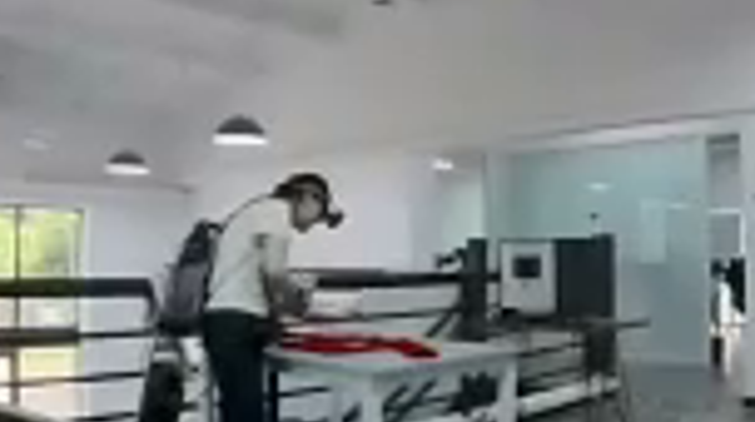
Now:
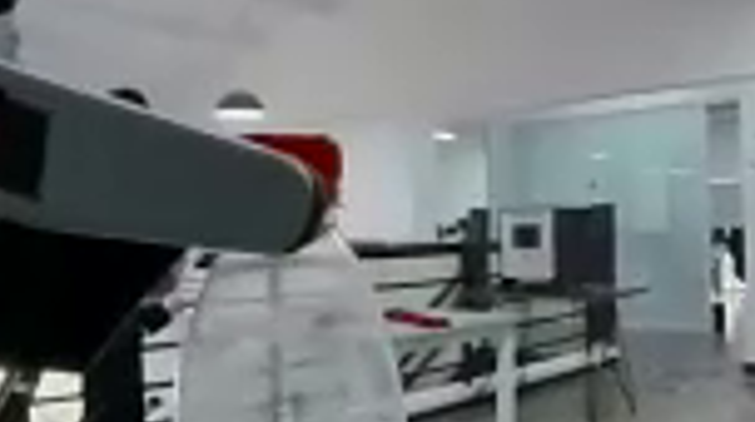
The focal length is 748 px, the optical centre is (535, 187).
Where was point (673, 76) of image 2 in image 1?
[672, 108]
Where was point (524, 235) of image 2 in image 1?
[524, 266]
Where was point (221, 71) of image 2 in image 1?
[222, 97]
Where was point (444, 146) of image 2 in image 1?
[444, 176]
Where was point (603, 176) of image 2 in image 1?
[603, 207]
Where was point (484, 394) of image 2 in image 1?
out of view
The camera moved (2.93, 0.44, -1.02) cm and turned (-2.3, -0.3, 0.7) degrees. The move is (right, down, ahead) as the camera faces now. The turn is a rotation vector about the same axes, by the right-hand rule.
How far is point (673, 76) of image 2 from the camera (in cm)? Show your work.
Match in image 1: (672, 108)
Lens distortion: small
With the camera's turn undone = (672, 108) rotated by (2.3, 0.3, -0.7) degrees = (676, 76)
Shift in x = 676 - 673 = 3 px, too small to triangulate
Estimated depth ~ 540.9 cm
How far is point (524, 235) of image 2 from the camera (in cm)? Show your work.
Match in image 1: (524, 266)
Lens distortion: small
With the camera's turn undone = (524, 266) rotated by (2.3, 0.3, -0.7) degrees = (529, 236)
Shift in x = 529 - 524 = 5 px, too small to triangulate
Estimated depth ~ 428.4 cm
